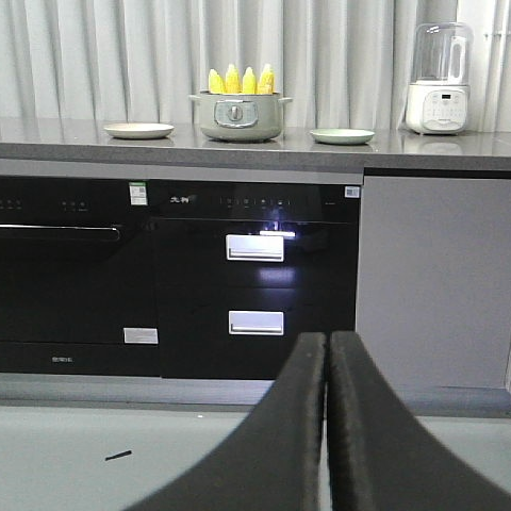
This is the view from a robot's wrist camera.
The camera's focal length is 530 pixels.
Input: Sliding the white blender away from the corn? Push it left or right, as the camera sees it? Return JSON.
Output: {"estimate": "right"}
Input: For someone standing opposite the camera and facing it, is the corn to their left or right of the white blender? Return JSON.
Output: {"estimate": "right"}
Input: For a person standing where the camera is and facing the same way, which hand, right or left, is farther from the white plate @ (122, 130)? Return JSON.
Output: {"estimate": "right"}
